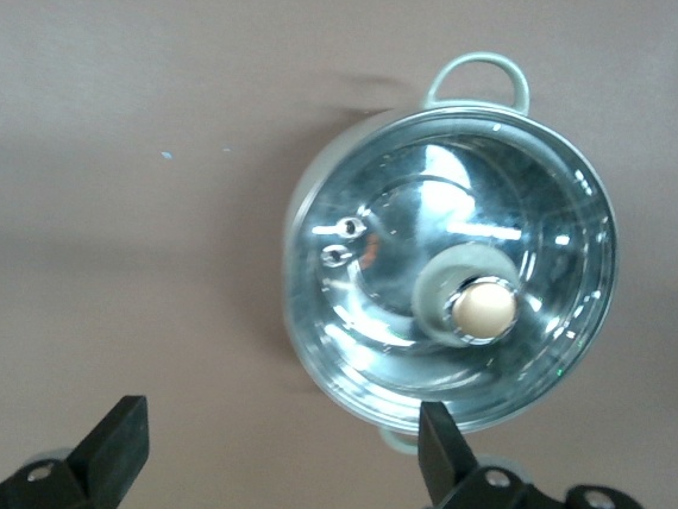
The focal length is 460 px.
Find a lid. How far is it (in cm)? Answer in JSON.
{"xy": [450, 236], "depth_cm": 40.6}
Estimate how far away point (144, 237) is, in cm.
44.8
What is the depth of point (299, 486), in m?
0.523
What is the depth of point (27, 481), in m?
0.101
